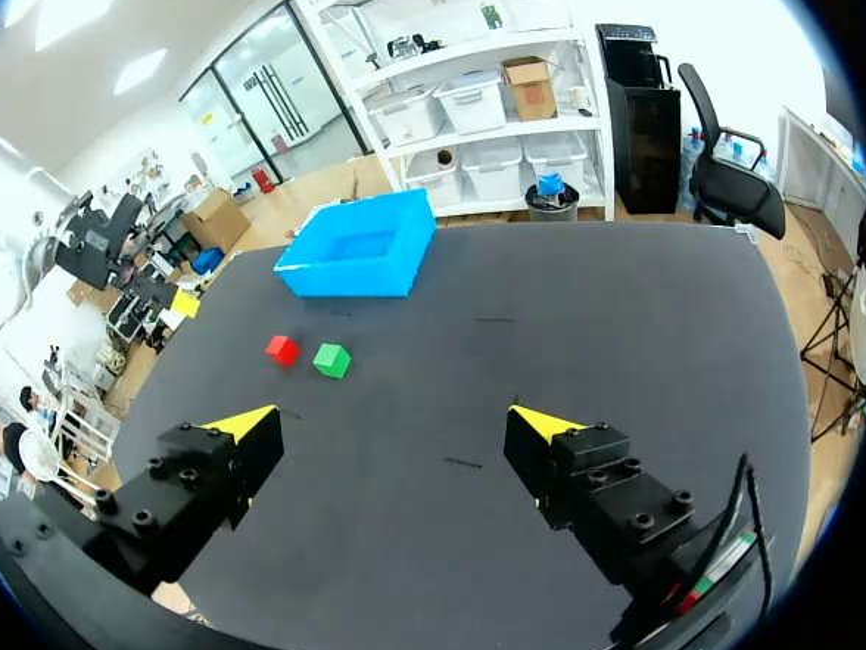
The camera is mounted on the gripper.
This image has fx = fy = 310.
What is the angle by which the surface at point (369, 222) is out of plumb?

6 deg

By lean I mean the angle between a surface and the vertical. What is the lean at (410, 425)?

90 deg

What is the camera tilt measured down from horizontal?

48 deg

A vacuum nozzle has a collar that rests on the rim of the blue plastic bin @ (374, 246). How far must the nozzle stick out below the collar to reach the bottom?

69 mm

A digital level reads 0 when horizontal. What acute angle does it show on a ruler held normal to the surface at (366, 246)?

88 deg

